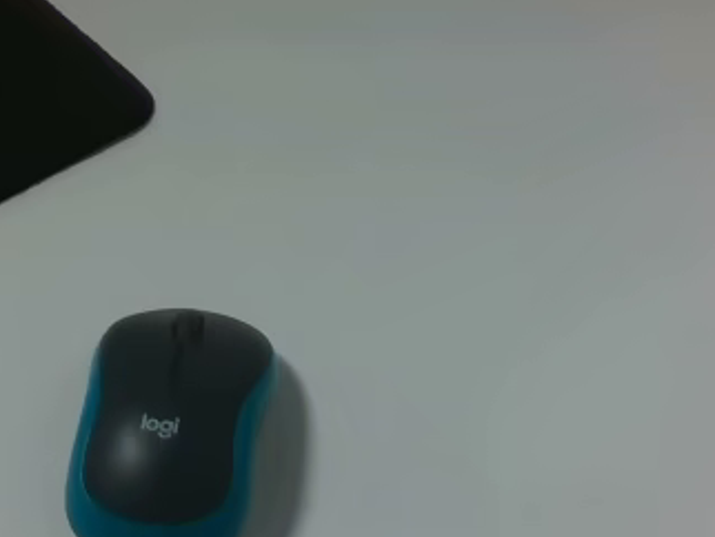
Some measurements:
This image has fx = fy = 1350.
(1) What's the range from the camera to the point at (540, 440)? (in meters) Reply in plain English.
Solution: Somewhere near 0.440 metres.
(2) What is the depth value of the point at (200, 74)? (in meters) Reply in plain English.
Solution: It's about 0.549 metres away.
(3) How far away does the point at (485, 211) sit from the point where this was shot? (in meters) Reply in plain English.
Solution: 0.508 metres, roughly.
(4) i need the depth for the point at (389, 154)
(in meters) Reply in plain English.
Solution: Maybe 0.525 metres.
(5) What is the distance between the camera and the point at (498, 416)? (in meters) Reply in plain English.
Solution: The camera is 0.446 metres from the point at (498, 416).
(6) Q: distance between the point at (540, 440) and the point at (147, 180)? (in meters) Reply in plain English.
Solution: I get 0.176 metres.
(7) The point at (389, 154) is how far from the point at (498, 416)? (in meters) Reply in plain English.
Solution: Straight line: 0.126 metres.
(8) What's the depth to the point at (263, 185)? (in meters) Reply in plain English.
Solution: It's about 0.509 metres away.
